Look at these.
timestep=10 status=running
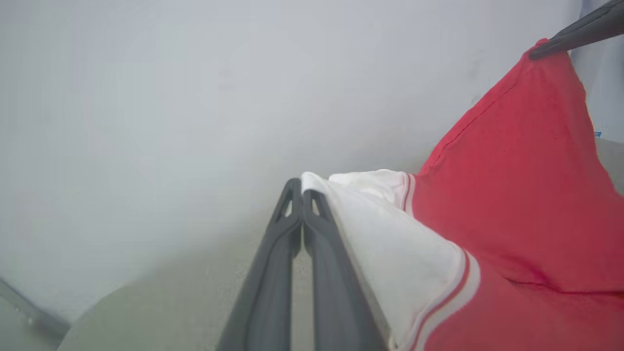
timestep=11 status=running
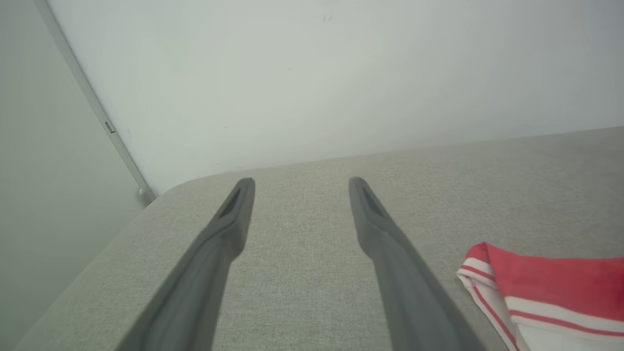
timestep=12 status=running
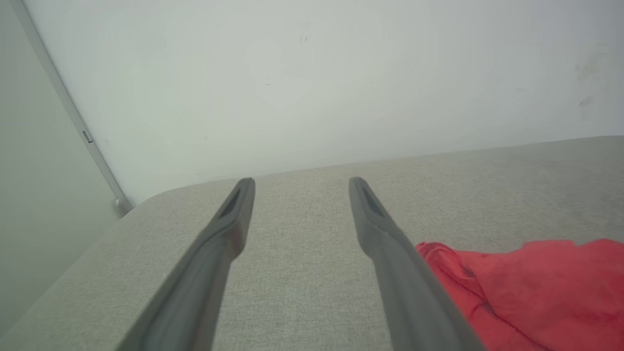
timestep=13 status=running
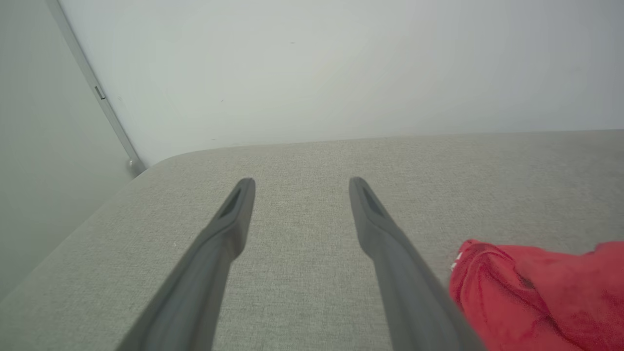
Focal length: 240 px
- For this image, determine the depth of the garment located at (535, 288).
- Roughly 5.7 in
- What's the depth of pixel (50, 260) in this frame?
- Roughly 10.7 in
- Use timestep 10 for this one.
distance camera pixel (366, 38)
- Roughly 22.3 in
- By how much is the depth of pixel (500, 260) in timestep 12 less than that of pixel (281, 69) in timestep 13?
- 16.4 in
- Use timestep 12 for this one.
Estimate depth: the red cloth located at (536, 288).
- Roughly 6.2 in
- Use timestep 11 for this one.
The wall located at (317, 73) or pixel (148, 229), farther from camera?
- The wall located at (317, 73)
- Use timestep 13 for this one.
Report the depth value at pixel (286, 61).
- Roughly 22.7 in
